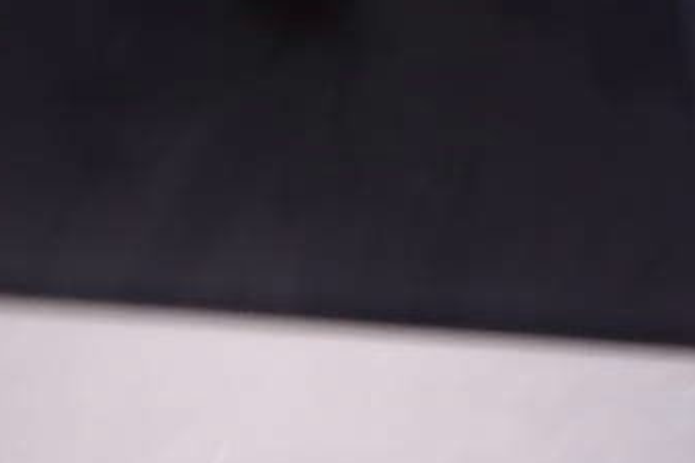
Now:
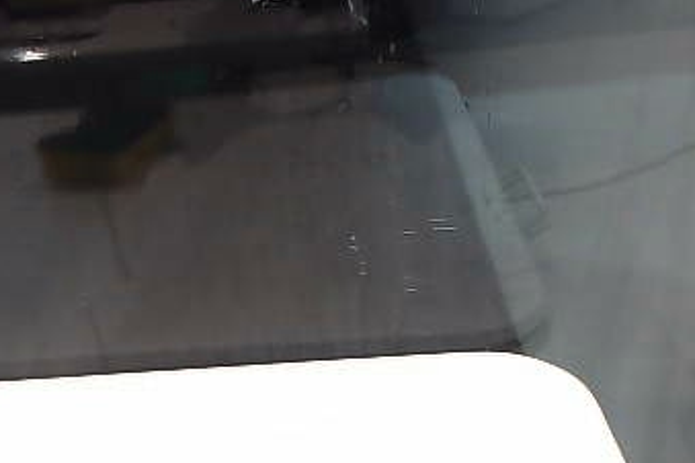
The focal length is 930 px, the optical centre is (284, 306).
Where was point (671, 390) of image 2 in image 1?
out of view
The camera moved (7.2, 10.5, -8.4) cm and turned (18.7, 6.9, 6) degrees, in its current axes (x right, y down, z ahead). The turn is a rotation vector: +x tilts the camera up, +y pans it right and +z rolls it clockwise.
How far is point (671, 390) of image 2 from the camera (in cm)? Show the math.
Match in image 1: out of view, so can't triangulate
Depth ≈ 50.2 cm
